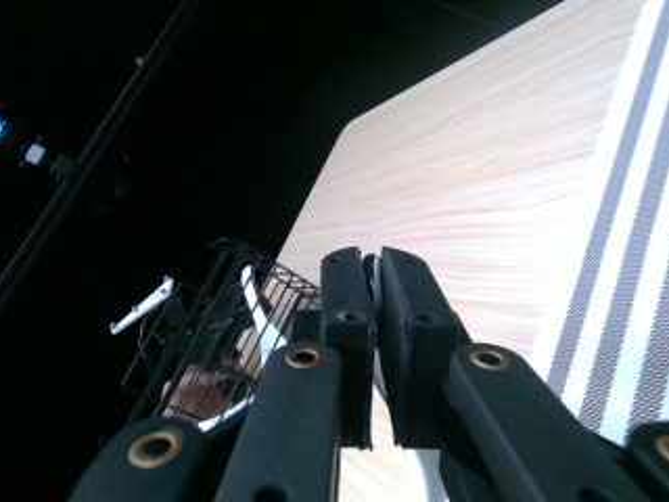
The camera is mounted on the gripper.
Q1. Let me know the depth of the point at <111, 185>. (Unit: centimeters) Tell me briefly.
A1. Looking through the camera, the point at <111, 185> is about 109.6 cm away.

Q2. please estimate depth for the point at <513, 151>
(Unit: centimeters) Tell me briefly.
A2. The distance between the lens and the point at <513, 151> is 37.7 cm.

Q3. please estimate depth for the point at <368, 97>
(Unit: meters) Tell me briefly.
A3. The point at <368, 97> lies at roughly 1.440 m from the camera.

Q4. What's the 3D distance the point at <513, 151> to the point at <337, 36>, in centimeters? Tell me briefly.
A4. The point at <337, 36> lies at a distance from the point at <513, 151> of about 116.8 cm.

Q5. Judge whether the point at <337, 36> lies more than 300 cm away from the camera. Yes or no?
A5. No.

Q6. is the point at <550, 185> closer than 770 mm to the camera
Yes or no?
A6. Yes.

